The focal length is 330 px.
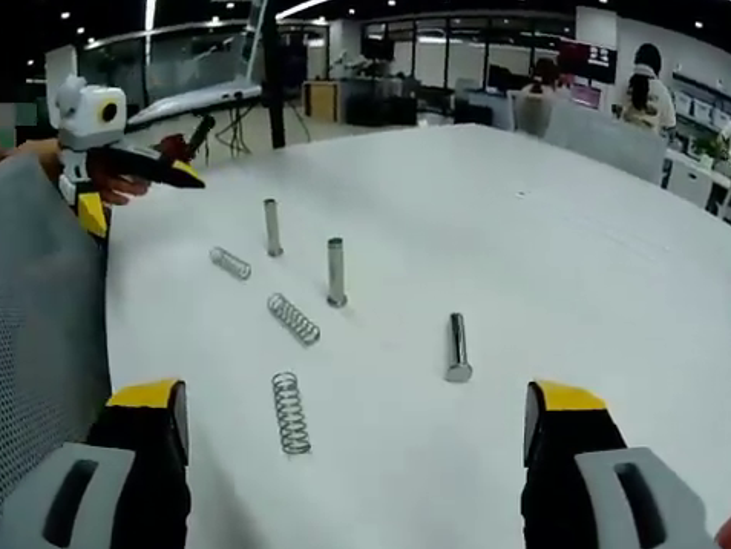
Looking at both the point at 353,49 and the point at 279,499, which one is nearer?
the point at 279,499

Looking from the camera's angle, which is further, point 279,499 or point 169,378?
point 169,378

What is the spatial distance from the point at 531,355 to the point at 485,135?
93.1 centimetres

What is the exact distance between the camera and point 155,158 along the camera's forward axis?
297 millimetres

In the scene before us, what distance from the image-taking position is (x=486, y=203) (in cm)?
46.2

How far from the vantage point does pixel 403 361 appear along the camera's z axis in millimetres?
220

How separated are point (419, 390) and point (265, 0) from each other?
0.69m

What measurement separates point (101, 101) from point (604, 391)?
1.694ft

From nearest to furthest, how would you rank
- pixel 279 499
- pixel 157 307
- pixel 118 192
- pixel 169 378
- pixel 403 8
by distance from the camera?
pixel 279 499 → pixel 169 378 → pixel 157 307 → pixel 118 192 → pixel 403 8

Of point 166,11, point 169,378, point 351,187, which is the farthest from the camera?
point 166,11

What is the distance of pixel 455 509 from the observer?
13.3cm

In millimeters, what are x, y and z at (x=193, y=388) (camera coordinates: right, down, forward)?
(-113, 79, 187)

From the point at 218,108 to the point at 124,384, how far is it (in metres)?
0.51

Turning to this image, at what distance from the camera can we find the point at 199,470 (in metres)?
0.14

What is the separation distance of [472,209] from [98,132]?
1.561 ft

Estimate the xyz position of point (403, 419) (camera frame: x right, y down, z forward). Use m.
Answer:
(0.024, 0.087, 0.182)

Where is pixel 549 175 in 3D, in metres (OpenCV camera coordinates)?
(0.417, -0.212, 0.624)

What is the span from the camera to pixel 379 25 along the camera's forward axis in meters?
4.43

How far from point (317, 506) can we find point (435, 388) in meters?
0.10

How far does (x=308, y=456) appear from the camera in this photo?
0.521 ft

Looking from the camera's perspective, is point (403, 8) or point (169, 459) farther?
point (403, 8)

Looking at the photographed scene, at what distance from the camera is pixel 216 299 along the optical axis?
26.3 centimetres

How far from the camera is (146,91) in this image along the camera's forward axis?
3.74 meters
